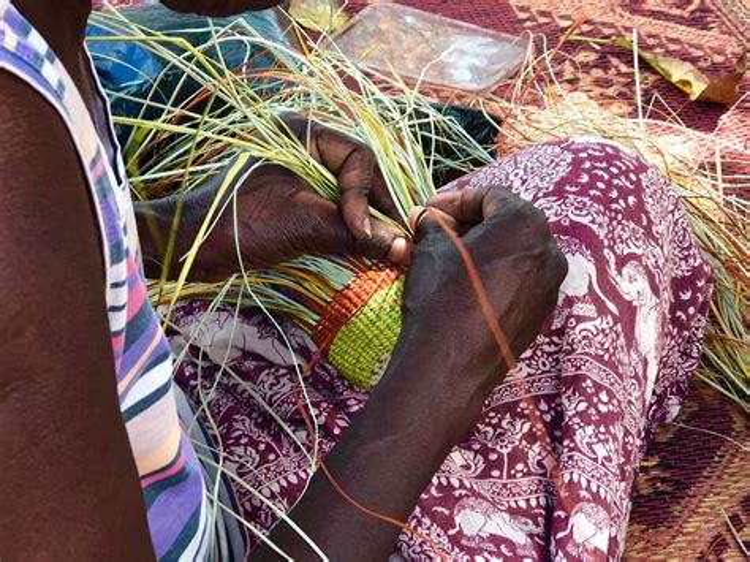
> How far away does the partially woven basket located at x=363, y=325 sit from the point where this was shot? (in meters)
1.418
